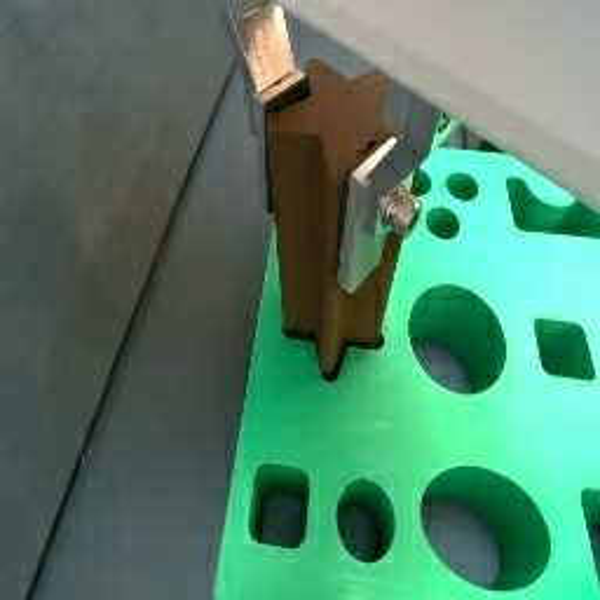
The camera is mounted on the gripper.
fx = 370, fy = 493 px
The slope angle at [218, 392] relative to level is 0°.
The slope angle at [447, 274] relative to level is 1°.
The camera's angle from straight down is 35°.
